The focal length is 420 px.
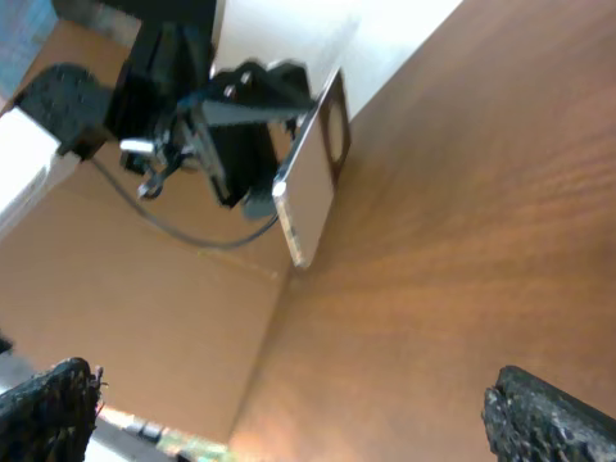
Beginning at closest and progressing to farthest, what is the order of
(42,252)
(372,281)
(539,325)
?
(539,325) < (372,281) < (42,252)

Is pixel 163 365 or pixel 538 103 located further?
pixel 163 365

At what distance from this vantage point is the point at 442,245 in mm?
413

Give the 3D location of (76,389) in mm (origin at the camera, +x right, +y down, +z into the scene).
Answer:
(-49, 33, 86)

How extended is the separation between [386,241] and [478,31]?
0.943 ft

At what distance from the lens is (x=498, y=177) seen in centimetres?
37.0

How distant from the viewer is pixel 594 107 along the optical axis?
0.297 meters

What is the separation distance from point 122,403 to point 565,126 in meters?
0.945

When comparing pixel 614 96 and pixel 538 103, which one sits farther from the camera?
pixel 538 103

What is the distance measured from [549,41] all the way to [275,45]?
61.7cm

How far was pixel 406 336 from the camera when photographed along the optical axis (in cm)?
41.0

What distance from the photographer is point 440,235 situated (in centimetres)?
42.3

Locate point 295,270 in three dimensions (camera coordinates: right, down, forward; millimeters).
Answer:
(-27, 86, 916)

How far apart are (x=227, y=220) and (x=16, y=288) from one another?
18.93 inches

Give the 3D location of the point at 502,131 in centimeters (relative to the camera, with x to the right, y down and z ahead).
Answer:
(18.2, -9.3, 39.3)

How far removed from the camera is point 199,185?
40.53 inches

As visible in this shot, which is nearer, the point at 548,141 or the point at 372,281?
the point at 548,141

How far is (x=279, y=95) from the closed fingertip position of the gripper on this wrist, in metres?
0.240

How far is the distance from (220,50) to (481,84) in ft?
2.217

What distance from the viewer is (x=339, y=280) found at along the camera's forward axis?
2.110ft

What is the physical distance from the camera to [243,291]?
3.328ft

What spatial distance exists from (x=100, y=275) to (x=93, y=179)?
228 mm

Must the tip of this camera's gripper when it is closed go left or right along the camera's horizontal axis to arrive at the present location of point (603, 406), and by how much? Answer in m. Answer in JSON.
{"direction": "right", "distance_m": 0.154}

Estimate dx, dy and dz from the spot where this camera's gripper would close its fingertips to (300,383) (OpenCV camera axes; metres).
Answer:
(-0.008, 0.195, 0.533)

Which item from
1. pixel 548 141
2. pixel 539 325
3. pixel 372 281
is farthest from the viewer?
pixel 372 281

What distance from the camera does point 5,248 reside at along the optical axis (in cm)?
88.1

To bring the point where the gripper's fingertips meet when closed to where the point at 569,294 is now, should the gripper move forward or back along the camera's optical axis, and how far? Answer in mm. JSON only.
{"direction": "forward", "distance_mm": 164}
